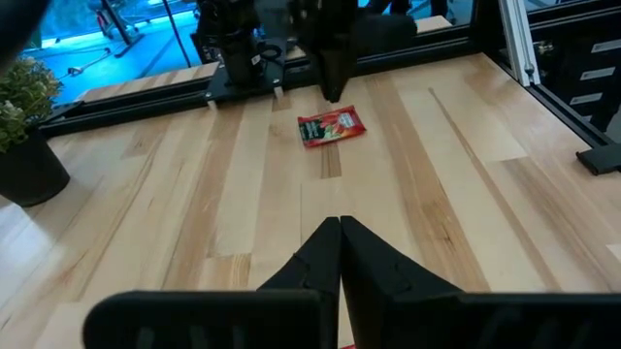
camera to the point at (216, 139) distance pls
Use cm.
42.9 centimetres.
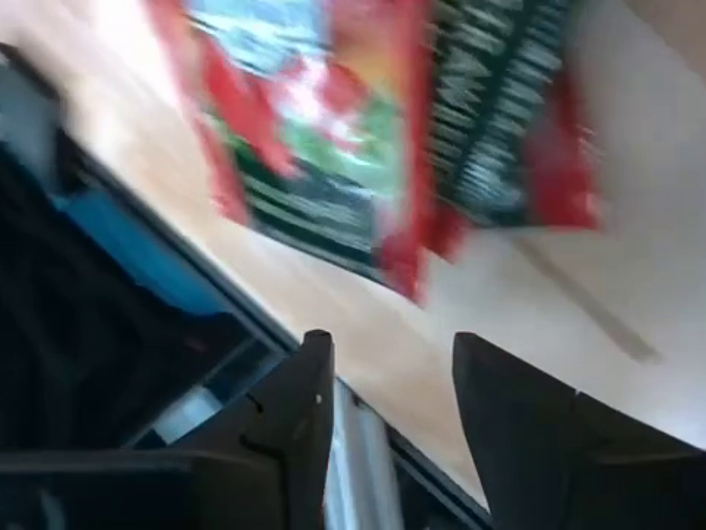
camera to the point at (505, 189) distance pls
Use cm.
9.0 centimetres.
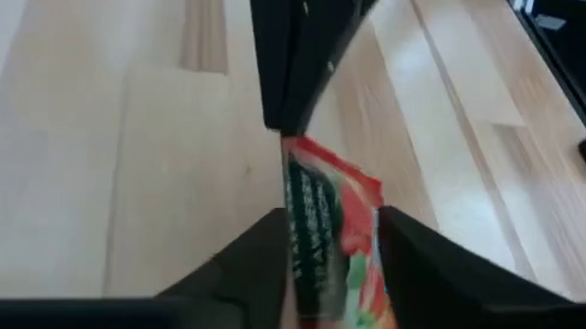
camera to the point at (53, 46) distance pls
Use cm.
16.2 centimetres.
